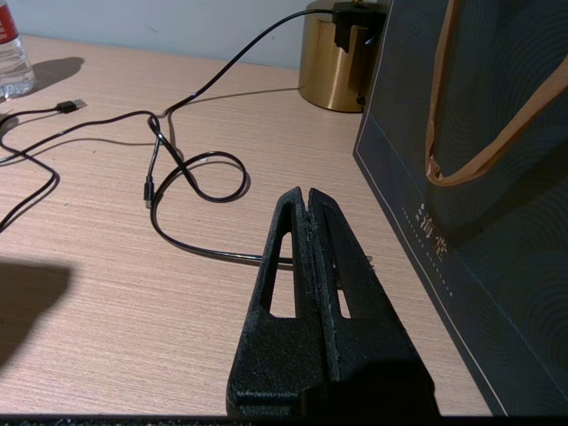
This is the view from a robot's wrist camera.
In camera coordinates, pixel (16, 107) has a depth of 443 millimetres.
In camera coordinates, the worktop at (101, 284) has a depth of 277 millimetres.
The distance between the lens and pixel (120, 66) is 542 millimetres.
